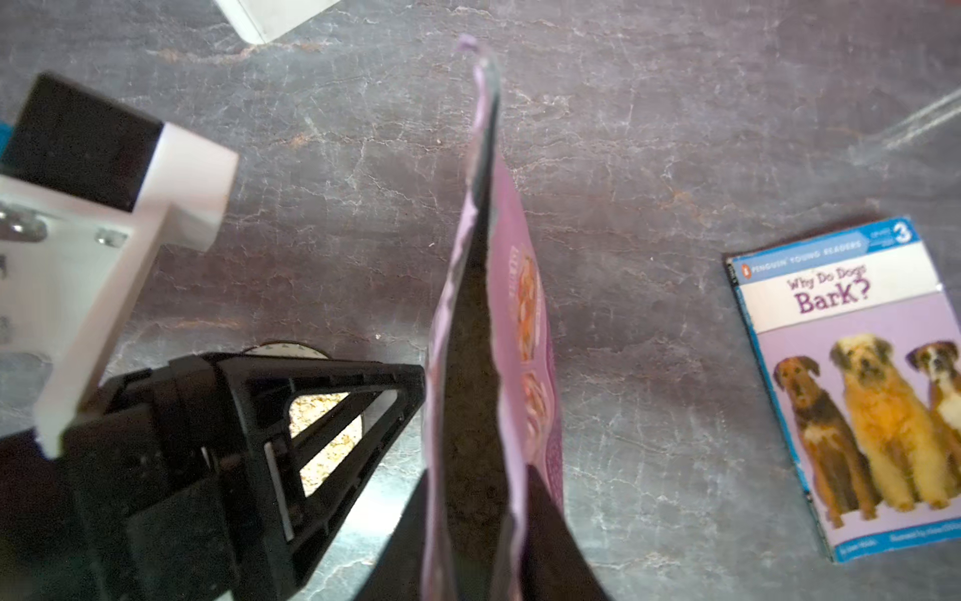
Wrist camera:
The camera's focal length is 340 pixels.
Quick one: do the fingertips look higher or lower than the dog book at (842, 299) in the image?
lower

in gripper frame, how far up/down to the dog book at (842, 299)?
down by 4.3 cm

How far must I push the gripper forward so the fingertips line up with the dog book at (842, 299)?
about 19.3 cm

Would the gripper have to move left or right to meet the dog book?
right

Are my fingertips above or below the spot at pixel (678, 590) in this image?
above

